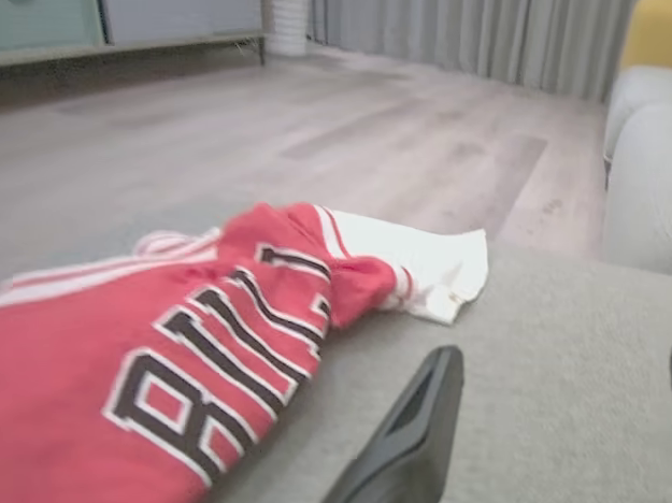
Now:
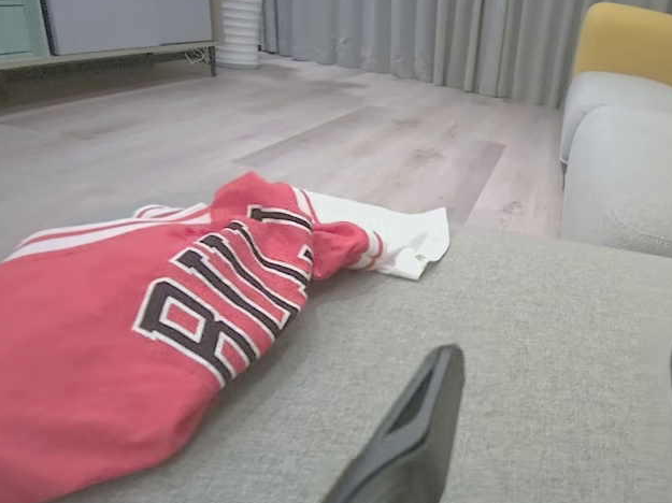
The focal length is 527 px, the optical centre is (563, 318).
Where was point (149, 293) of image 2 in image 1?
[126, 369]
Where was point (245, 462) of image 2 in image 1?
out of view
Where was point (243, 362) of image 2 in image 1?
[236, 453]
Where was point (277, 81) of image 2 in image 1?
[325, 71]
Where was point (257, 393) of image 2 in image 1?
[255, 484]
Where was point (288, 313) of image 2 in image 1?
[295, 382]
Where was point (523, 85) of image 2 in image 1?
[568, 77]
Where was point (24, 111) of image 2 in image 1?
[78, 99]
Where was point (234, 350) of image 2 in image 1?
[225, 439]
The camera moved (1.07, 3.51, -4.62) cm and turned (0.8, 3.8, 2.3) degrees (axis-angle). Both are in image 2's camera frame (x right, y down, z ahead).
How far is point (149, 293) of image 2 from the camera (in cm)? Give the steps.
In image 1: (126, 369)
Lens distortion: too large to triangulate
Estimated depth ≈ 20.6 cm
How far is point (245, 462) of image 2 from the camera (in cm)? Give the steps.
In image 1: out of view, so can't triangulate
Estimated depth ≈ 19.9 cm
